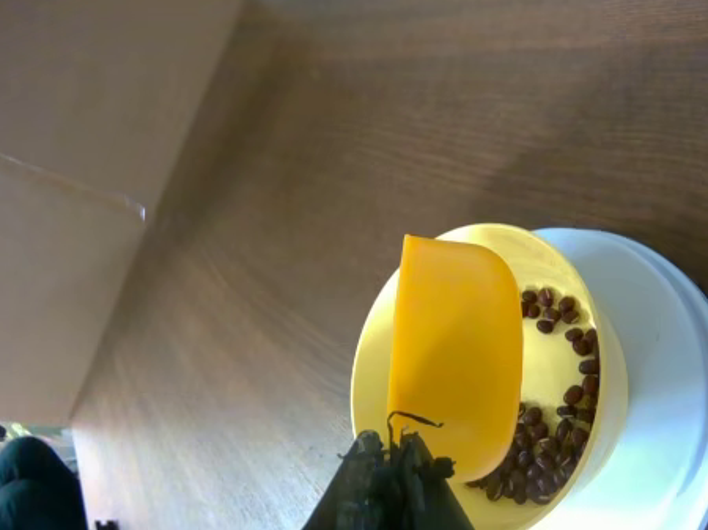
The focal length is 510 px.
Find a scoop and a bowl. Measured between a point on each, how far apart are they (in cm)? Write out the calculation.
Scoop: at (457, 318), depth ≈ 12.8 cm
Bowl: at (531, 253), depth ≈ 20.0 cm
Difference in the image plane ≈ 4.2 cm
Depth difference = 20.0 - 12.8 = 7.2 cm
Total distance = √(difference in the image plane² + depth difference²) = √(4.2² + 7.2²) = 8.3 cm
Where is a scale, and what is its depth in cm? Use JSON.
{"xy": [639, 510], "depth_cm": 18.2}
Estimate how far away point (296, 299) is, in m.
0.456
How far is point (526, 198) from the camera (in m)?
0.305
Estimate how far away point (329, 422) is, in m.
0.373
